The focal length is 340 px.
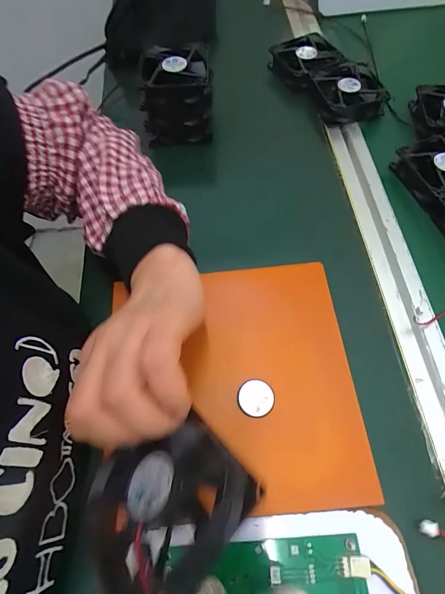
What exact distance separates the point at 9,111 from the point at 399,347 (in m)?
0.38

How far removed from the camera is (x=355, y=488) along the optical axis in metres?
0.25

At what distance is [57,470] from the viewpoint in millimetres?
226

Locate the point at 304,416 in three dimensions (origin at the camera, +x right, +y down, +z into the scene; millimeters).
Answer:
(68, 99, 284)

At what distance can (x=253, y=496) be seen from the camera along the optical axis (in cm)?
16.9

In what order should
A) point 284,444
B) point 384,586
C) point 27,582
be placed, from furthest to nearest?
point 284,444, point 384,586, point 27,582

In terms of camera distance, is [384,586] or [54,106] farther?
[54,106]

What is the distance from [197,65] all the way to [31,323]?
359 mm

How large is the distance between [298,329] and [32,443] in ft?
0.69

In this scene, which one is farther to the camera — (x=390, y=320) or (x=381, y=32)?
(x=381, y=32)

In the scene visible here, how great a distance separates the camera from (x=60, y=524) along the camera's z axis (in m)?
0.23

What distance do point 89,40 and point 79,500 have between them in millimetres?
579

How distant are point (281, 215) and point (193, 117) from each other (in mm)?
268

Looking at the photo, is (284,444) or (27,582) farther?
(284,444)

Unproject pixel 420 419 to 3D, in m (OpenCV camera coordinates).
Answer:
(0.164, 0.102, 0.283)

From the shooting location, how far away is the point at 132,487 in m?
0.18

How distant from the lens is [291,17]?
0.60m

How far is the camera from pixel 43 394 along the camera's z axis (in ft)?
0.73

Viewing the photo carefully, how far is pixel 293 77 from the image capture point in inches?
18.97

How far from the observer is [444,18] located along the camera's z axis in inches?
23.43

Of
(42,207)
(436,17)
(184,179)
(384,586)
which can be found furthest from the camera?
(436,17)

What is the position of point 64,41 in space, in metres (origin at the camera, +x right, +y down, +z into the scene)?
(-0.241, -0.390, 0.521)

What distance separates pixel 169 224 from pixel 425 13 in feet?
2.12
